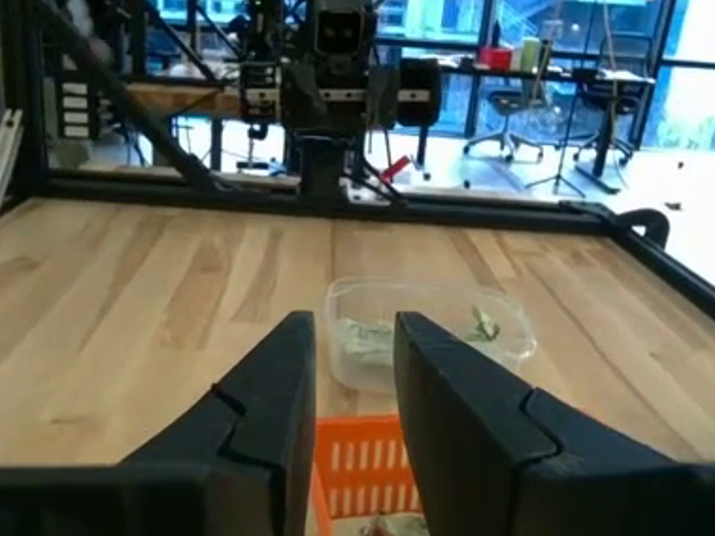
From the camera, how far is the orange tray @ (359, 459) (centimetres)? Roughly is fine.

30 centimetres

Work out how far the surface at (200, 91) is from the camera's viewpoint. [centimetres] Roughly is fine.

165 centimetres

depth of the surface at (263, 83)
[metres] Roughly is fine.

0.55 metres

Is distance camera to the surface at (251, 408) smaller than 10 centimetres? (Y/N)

Y

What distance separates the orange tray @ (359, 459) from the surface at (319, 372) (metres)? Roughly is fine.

0.14 metres

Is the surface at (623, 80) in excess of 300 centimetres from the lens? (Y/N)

Y

